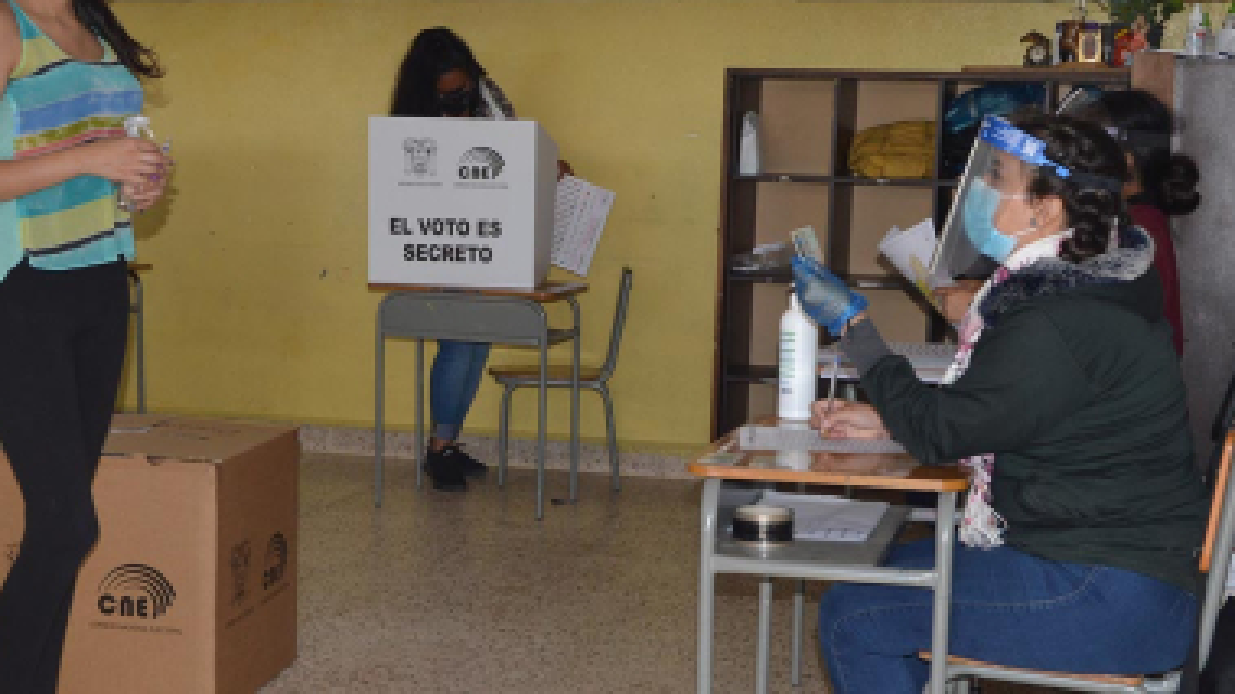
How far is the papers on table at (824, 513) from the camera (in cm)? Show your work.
Edge pixels: (759, 500), (887, 511)
True size ≈ 21.8 cm
Size in the image = √((887 - 759)² + (511 - 500)²) = 128 px
Focal length ≈ 1610 px
Distance from the camera = focal length × true size / size in the image = 1610 × 21.8 / 128 = 274.2 cm
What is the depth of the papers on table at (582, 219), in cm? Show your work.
Edge pixels: (588, 181), (558, 268)
True size ≈ 34.6 cm
Size in the image = √((588 - 558)² + (268 - 181)²) = 92 px
Distance from the camera = focal length × true size / size in the image = 1610 × 34.6 / 92 = 605.5 cm
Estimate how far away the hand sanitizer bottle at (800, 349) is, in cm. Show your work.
Edge pixels: (795, 293), (791, 423)
True size ≈ 22.6 cm
Size in the image = √((795 - 791)² + (423 - 293)²) = 130 px
Distance from the camera = focal length × true size / size in the image = 1610 × 22.6 / 130 = 279.9 cm
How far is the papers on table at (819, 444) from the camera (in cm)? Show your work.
Edge pixels: (737, 438), (899, 444)
True size ≈ 26.0 cm
Size in the image = √((899 - 737)² + (444 - 438)²) = 162 px
Distance from the camera = focal length × true size / size in the image = 1610 × 26.0 / 162 = 258.4 cm
